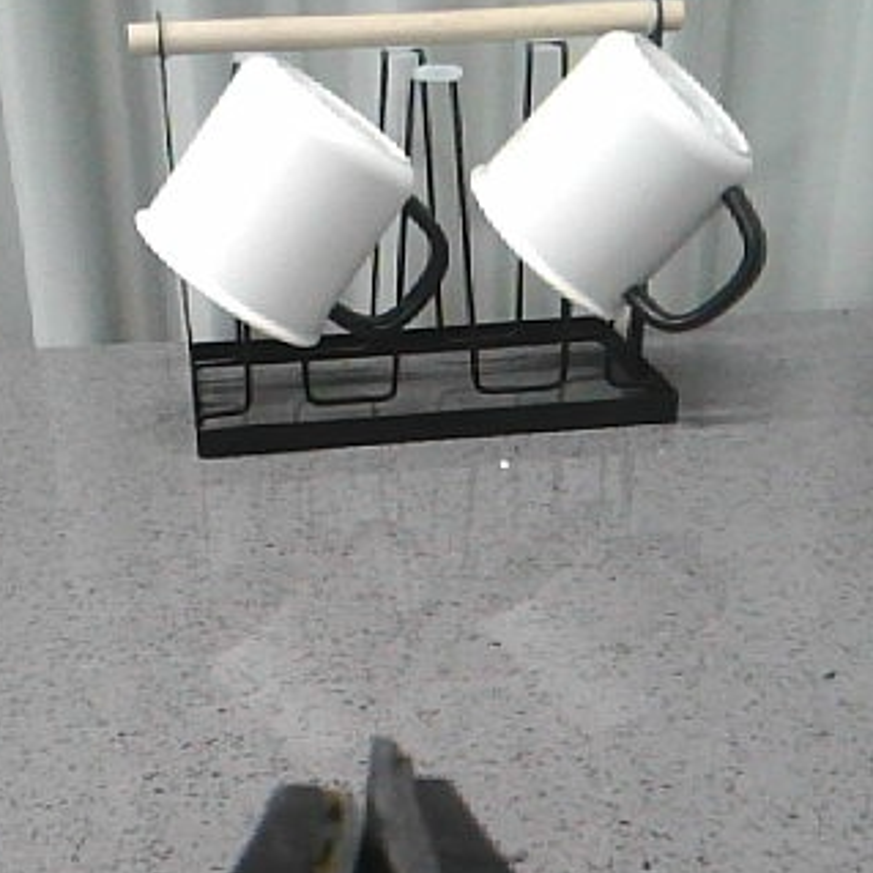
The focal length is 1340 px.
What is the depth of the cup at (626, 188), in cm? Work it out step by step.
Actual span ≈ 11.6 cm
Edge pixels: (542, 105), (738, 300)
Apparent span = √((738 - 542)² + (300 - 105)²) = 276 px
Depth = focal length × actual span / apparent span = 1340 × 11.6 / 276 = 56.3 cm
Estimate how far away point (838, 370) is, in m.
0.687
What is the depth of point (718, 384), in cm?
67.5
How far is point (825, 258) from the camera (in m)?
0.786
